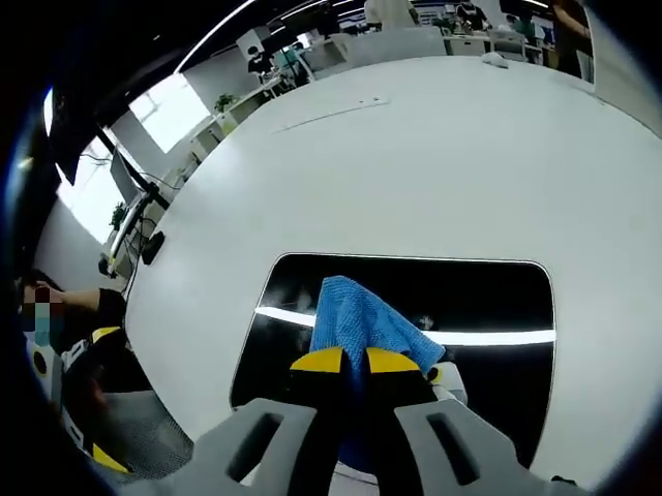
### I need to know which of the spot at (284, 146) and the spot at (391, 183) is farther from the camera.
The spot at (284, 146).

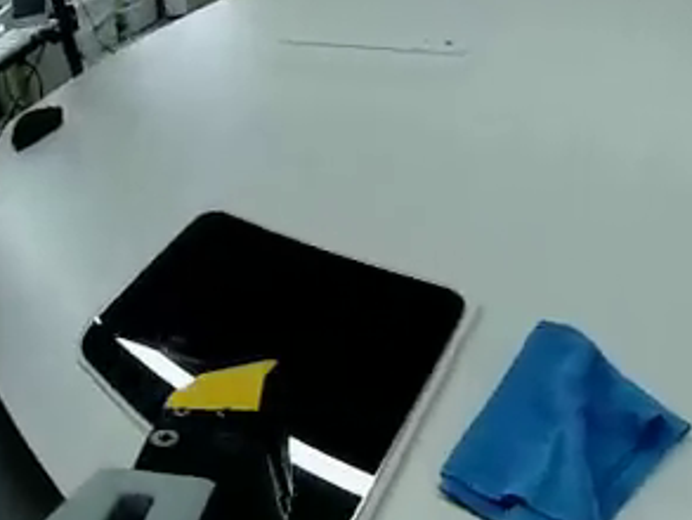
### I need to know which of the spot at (192, 161) and the spot at (431, 55) is farther from the camera.
The spot at (431, 55).

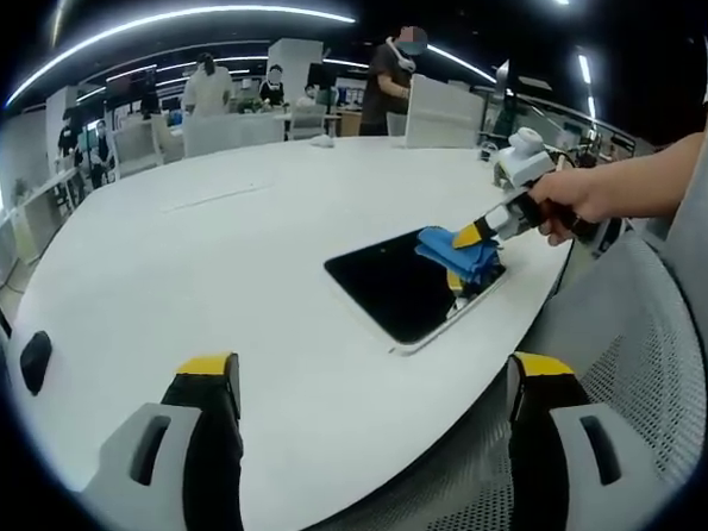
### I need to know which of the spot at (301, 364) and the spot at (317, 55) is farther from the camera.
The spot at (317, 55).

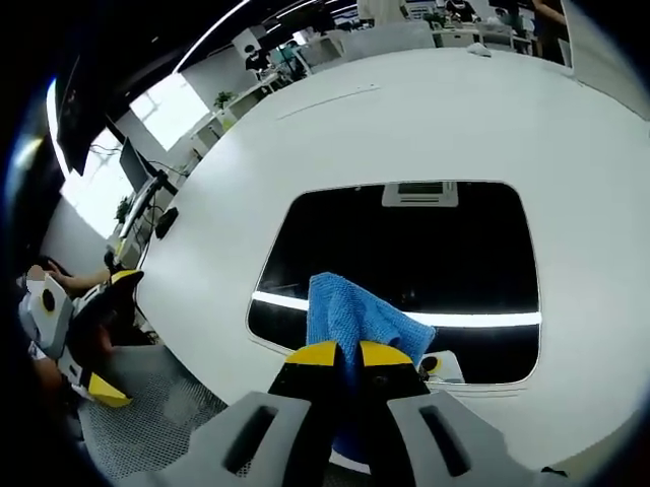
### I need to know which of the spot at (260, 325) and the spot at (234, 241) is farther from the camera.
The spot at (234, 241).

